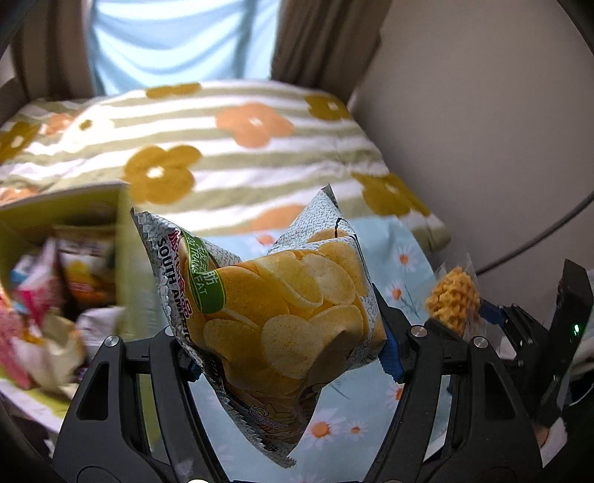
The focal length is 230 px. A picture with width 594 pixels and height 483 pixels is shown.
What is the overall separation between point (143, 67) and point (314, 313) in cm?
150.0

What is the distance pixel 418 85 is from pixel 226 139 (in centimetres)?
82.5

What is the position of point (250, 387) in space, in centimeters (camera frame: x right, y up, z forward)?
(-1.5, -5.3, 6.2)

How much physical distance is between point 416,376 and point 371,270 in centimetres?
32.1

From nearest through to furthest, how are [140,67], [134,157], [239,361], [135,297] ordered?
[239,361], [135,297], [134,157], [140,67]

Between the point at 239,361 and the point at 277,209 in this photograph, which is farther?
the point at 277,209

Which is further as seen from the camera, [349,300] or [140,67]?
[140,67]

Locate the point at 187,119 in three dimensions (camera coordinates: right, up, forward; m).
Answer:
(-0.405, 0.402, 0.711)

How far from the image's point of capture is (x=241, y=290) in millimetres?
65

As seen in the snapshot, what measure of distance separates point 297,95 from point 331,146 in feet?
1.291

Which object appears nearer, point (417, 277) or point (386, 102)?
point (417, 277)

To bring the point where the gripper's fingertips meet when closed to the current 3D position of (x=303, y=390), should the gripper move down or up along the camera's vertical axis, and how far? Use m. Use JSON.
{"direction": "down", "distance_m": 0.022}

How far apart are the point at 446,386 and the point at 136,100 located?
51.45 inches

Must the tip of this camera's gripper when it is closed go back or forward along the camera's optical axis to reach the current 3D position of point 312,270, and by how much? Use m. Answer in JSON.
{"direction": "back", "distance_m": 0.056}

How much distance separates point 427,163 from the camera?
31.43 inches

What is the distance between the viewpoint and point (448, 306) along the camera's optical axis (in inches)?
6.13

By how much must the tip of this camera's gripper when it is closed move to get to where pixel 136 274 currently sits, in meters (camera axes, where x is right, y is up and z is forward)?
(-0.153, -0.009, 0.047)

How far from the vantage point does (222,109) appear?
0.780 meters

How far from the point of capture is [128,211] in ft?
0.578

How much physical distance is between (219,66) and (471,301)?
1.469 metres

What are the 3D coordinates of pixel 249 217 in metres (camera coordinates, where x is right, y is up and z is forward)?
(-0.115, 0.025, 0.555)

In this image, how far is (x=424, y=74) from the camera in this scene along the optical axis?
27.12 inches

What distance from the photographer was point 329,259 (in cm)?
7.9

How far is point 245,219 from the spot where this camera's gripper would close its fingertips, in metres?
0.441

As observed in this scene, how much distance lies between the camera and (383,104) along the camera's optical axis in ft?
3.188

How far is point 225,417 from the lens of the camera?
7.65 inches

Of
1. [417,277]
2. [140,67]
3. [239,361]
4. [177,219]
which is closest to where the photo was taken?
[239,361]
